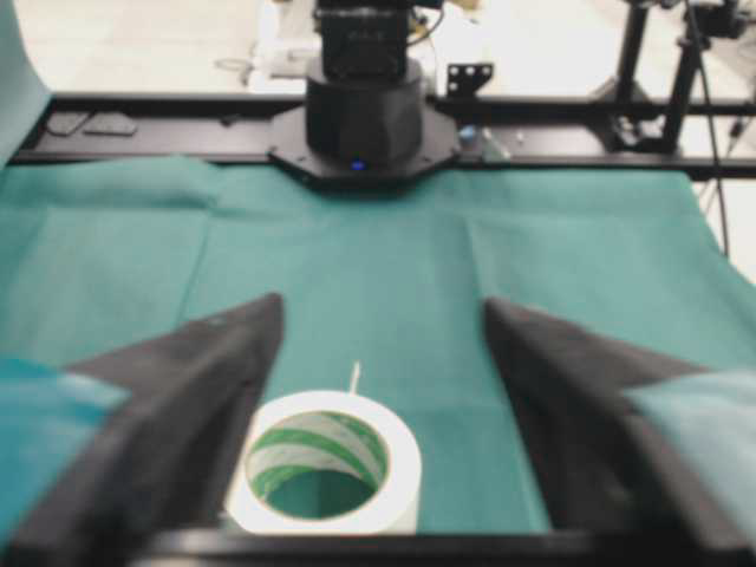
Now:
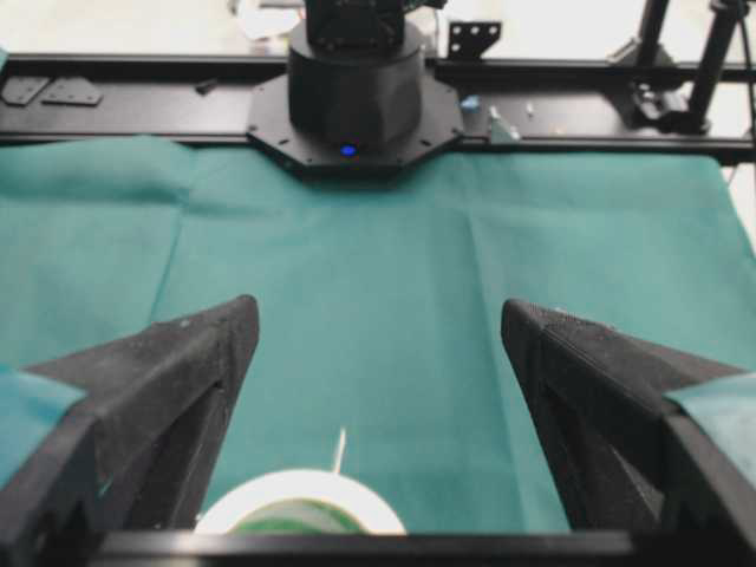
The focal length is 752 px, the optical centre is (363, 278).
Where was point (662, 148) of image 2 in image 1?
[639, 166]
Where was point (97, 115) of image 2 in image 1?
[133, 142]
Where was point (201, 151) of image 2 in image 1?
[227, 168]
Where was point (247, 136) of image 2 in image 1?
[268, 156]
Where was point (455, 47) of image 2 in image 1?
[452, 86]
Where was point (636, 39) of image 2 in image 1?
[614, 77]
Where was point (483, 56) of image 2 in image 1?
[478, 93]
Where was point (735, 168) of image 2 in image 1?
[706, 183]
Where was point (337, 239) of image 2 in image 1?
[348, 237]
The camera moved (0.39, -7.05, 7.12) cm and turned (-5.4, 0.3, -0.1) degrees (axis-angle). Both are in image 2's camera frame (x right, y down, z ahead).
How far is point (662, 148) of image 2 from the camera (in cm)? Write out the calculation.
Match in image 1: (639, 166)
Lens distortion: small
Corrected for the turn = (639, 166) rotated by (5.4, -0.3, 0.1) degrees = (640, 93)
Shift in y = 93 - 148 = -55 px
Pixels from centre = 93 - 278 = -185 px
Depth = (focal length * move down - pixels from centre * move ahead) / shift = (752 * (-7.05) - (-185) * 7.12) / (-55) = (-5301.6 - (-1317.2)) / (-55) = -3984.4 / (-55) = 72.4 cm
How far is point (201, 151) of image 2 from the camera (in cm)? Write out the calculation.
Match in image 1: (227, 168)
Lens distortion: small
Corrected for the turn = (227, 168) rotated by (5.4, -0.3, 0.1) degrees = (221, 94)
Shift in y = 94 - 151 = -57 px
Pixels from centre = 94 - 278 = -184 px
Depth = (focal length * move down - pixels from centre * move ahead) / shift = (752 * (-7.05) - (-184) * 7.12) / (-57) = (-5301.6 - (-1310.08)) / (-57) = -3991.52 / (-57) = 70.0 cm
